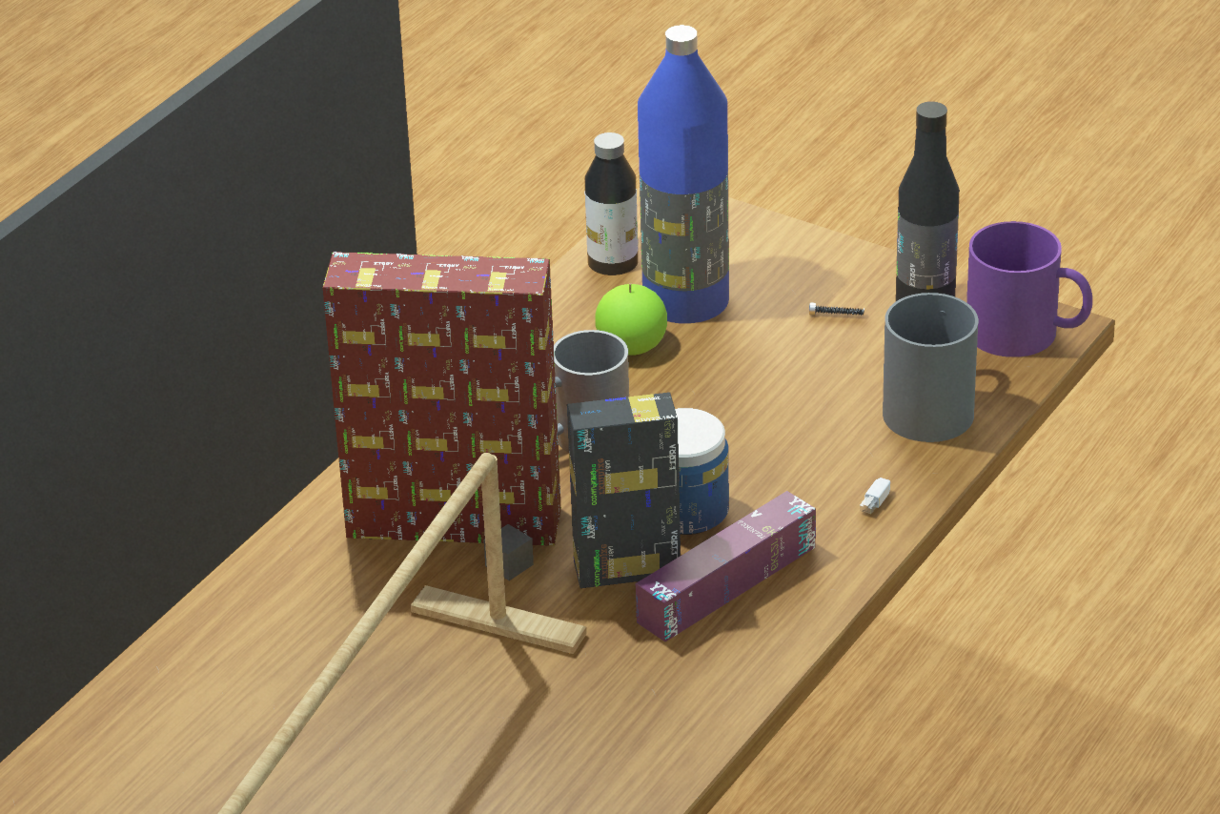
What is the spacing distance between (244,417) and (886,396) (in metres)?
0.812

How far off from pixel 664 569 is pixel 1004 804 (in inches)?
43.04

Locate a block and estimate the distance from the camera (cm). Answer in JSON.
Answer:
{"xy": [515, 552], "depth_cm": 312.6}

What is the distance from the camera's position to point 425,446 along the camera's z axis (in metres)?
3.120

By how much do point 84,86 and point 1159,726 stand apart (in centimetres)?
213.7

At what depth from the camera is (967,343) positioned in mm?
3234

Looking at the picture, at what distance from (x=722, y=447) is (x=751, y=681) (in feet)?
0.799

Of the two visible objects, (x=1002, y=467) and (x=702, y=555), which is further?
(x=1002, y=467)

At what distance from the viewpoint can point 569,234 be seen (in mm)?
5016

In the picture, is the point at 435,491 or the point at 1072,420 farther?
the point at 1072,420

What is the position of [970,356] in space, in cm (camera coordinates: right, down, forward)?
(34.1, -4.7, 324.9)

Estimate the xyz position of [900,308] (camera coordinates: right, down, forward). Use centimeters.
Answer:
(27.7, -9.4, 328.4)

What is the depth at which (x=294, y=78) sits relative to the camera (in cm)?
363.7

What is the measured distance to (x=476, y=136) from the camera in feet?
17.178

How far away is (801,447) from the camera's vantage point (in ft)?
10.780

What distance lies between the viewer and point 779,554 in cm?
312.6

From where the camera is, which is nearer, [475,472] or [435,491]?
[475,472]

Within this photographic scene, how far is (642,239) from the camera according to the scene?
3431 mm

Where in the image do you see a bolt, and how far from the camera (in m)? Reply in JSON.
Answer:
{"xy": [835, 310], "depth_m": 3.453}
